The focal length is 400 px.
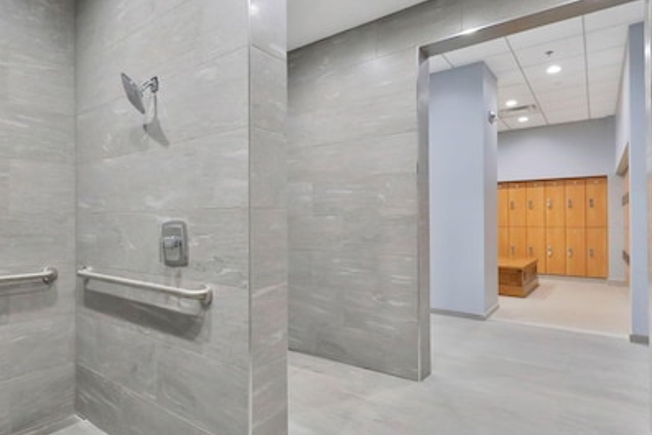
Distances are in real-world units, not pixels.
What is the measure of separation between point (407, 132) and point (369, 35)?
3.04 feet

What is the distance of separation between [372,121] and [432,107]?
2.30 metres

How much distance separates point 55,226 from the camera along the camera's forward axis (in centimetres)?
221

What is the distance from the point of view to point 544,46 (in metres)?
4.44

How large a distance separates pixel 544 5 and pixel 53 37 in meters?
3.06

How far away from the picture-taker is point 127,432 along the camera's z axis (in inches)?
78.9

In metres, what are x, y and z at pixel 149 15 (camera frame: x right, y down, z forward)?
(-0.91, -1.02, 1.91)

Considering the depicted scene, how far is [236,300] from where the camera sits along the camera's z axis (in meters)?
1.59

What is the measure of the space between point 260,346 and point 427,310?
6.49 ft

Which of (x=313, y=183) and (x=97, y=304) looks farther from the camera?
(x=313, y=183)

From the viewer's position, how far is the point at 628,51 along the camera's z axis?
178 inches

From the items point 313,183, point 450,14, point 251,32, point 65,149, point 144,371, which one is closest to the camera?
point 251,32

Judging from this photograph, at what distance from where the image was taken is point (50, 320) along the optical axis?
219 centimetres

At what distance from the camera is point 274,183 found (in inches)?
65.9

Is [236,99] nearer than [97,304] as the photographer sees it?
Yes

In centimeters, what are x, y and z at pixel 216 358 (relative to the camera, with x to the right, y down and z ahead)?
(-48, 60, 165)

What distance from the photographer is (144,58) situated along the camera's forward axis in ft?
6.32

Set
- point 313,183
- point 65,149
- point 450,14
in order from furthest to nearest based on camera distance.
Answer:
point 313,183, point 450,14, point 65,149

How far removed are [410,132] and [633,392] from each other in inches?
93.1

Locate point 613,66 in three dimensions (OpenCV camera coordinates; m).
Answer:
(3.31, -1.78, 5.23)

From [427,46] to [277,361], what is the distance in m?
2.64

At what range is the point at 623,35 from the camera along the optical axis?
4295 millimetres

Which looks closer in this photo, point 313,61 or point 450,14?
point 450,14
